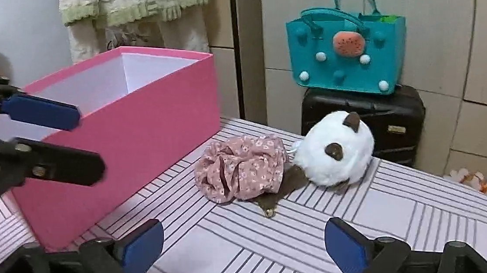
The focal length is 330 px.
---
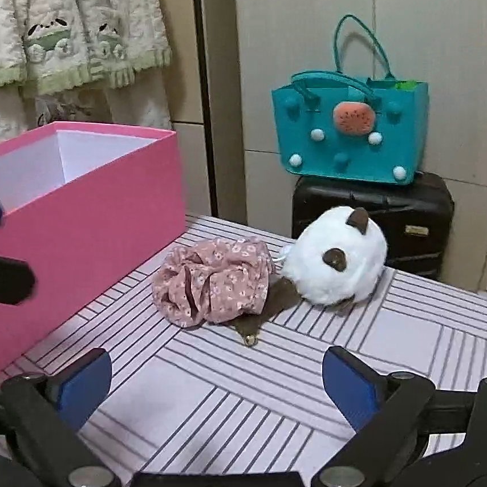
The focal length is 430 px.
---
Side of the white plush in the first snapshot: right.
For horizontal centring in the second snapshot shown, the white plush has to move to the left.
